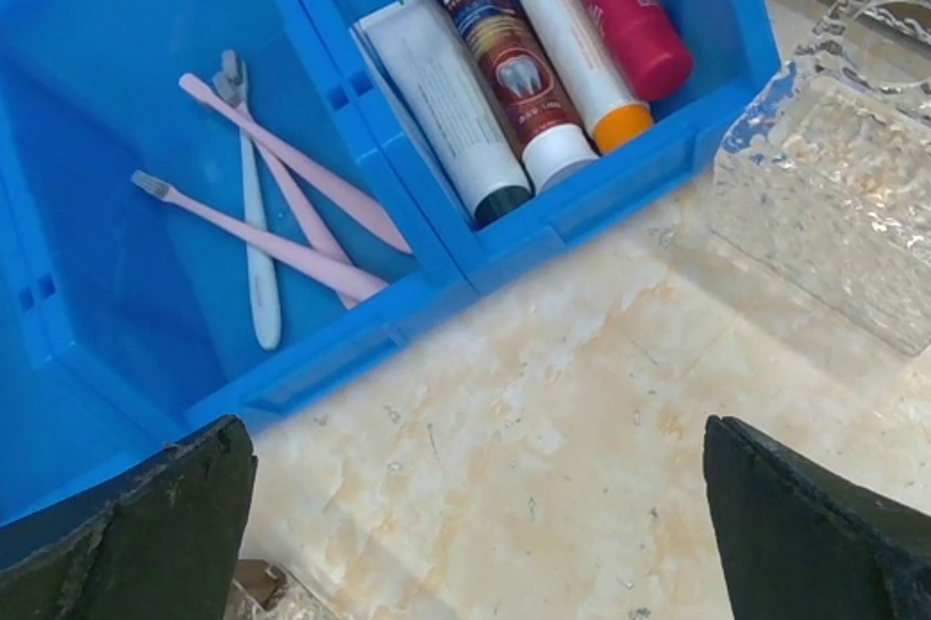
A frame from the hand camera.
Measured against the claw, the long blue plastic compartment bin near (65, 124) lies left.
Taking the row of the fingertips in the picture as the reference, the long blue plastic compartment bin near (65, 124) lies above it.
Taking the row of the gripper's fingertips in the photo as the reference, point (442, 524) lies below it.
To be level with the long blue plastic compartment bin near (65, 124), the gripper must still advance 25.3 centimeters.
